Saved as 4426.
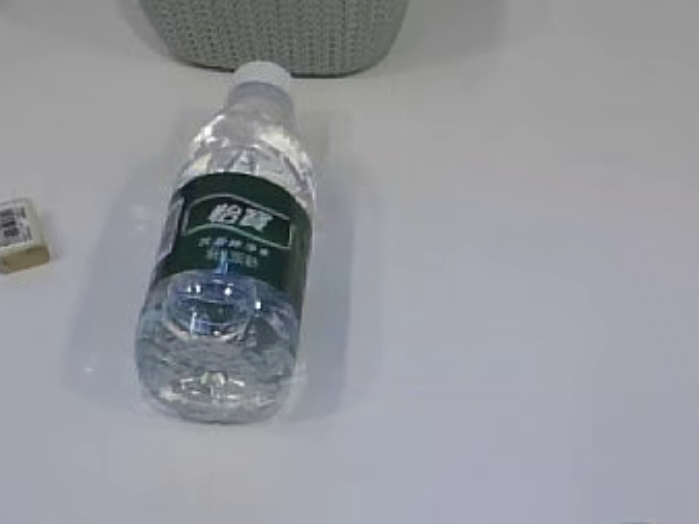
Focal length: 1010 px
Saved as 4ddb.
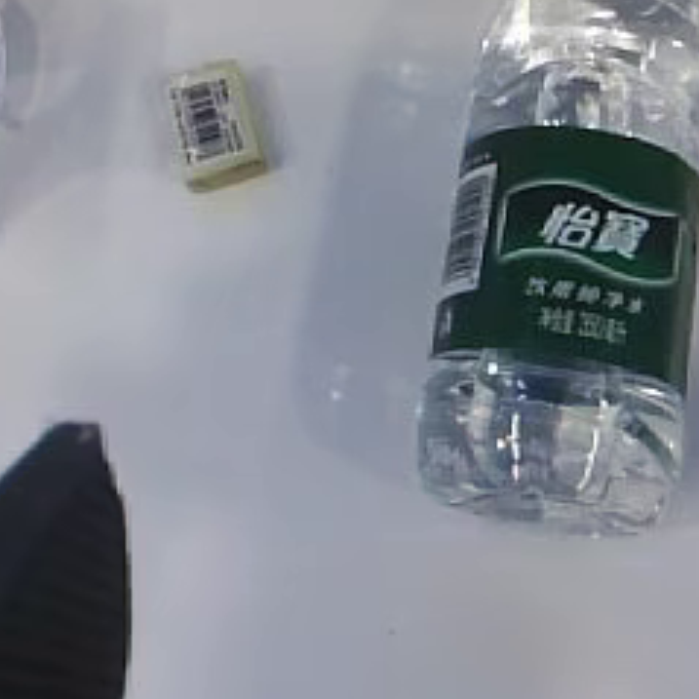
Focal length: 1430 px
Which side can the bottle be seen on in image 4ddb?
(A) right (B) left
A
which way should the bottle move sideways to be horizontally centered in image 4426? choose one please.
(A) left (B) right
B
